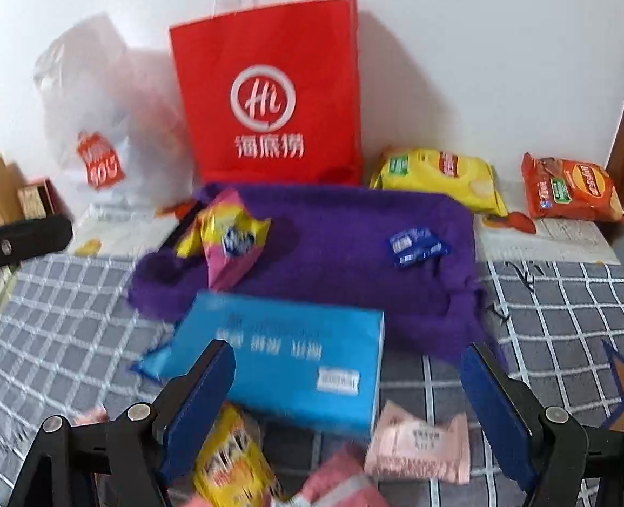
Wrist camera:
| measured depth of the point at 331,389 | 19 cm |
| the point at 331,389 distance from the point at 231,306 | 10 cm |
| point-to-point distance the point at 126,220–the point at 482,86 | 59 cm |
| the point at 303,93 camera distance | 36 cm |
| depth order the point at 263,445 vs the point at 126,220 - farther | the point at 126,220 |
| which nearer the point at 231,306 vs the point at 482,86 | the point at 231,306 |
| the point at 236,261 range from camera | 33 cm |
